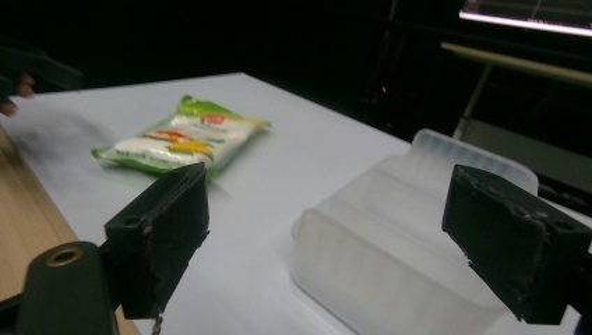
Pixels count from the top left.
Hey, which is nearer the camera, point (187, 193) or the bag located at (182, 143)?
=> Point (187, 193) is in front.
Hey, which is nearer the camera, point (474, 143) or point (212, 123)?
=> Point (212, 123) is in front.
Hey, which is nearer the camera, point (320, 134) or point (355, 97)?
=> Point (320, 134) is in front.
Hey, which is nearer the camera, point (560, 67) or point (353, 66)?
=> Point (560, 67) is in front.
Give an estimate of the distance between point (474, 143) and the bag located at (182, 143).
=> 69.9 in
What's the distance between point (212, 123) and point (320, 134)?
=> Looks like 7.4 in.
